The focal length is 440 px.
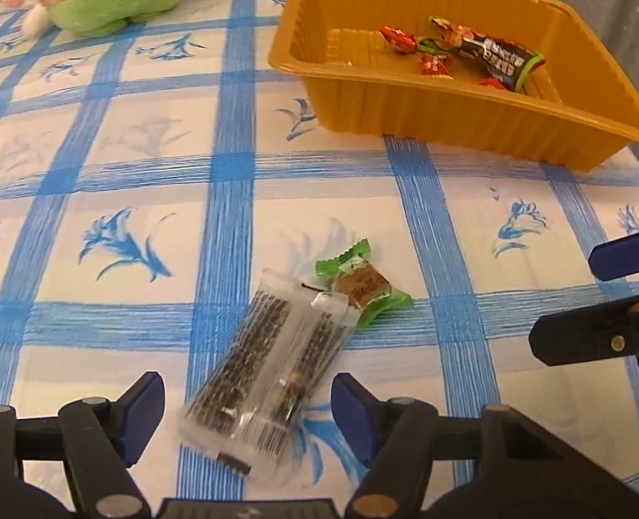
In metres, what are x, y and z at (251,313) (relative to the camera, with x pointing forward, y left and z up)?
(0.190, 0.030, -0.024)

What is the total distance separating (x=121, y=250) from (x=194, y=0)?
0.372 meters

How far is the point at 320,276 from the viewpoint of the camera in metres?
0.216

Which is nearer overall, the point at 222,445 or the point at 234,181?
the point at 222,445

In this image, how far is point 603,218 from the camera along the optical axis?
0.262m

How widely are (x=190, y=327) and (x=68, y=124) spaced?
0.217 meters

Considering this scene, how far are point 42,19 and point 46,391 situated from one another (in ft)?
1.466

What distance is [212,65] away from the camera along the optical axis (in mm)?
341

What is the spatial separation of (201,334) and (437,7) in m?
0.357

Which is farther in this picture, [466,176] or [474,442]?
[466,176]

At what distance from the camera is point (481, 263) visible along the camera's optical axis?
0.234m

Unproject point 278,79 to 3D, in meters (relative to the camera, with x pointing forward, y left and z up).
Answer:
(0.331, 0.029, 0.145)

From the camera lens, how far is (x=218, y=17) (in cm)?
40.3

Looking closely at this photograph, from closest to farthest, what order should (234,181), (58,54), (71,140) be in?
(234,181) → (71,140) → (58,54)

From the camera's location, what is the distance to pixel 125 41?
0.372m

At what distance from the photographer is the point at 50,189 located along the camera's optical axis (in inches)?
9.95

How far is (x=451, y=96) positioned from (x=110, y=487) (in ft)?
0.811

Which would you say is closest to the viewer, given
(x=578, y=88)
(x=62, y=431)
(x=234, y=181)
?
(x=62, y=431)

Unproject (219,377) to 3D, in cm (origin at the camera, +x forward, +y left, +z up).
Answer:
(16.8, 3.9, -4.7)

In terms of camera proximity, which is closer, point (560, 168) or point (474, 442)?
point (474, 442)

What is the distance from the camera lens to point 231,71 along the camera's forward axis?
336 mm

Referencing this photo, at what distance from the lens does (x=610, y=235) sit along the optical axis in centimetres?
25.2

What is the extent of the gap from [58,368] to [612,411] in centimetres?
28.6
